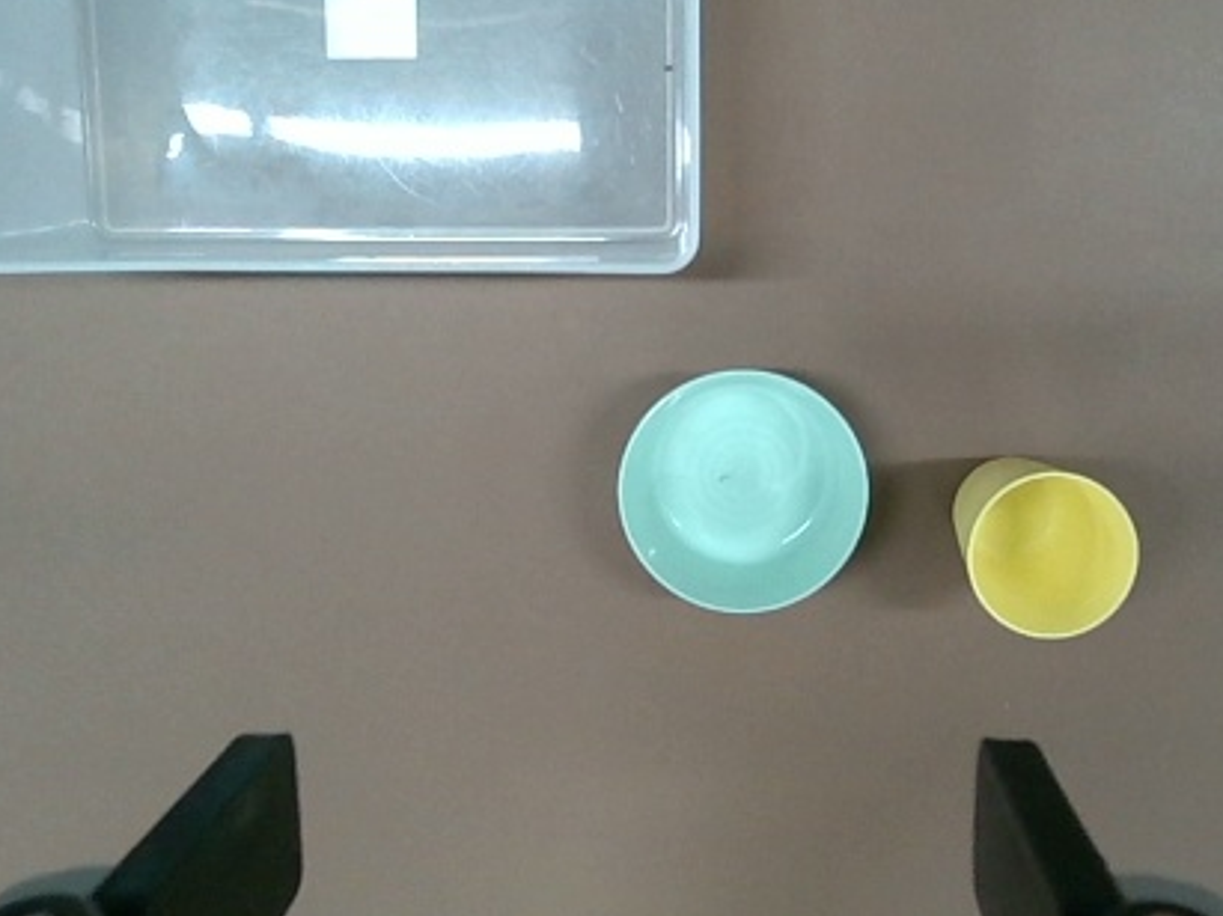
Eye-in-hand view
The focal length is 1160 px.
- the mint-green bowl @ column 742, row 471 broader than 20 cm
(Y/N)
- N
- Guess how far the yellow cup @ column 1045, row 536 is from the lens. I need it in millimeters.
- 586 mm
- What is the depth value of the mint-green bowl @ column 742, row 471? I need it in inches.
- 23.4 in
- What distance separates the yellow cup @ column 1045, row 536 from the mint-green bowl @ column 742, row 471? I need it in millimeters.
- 158 mm
